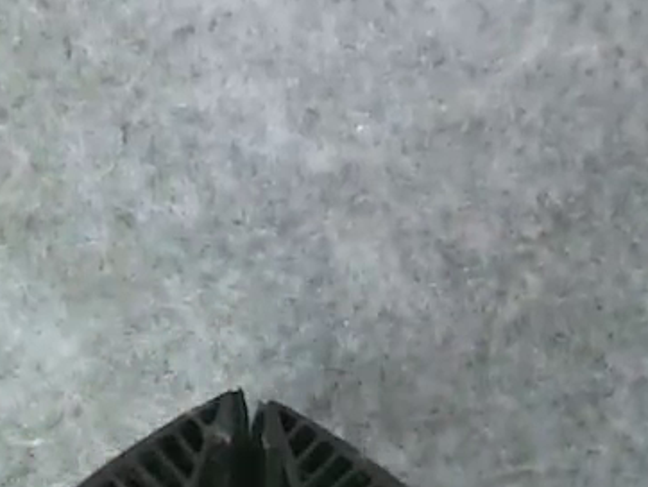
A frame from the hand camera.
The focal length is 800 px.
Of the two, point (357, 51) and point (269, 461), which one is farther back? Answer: point (357, 51)
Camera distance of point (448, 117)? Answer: 6 inches
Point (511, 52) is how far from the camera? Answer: 6 inches
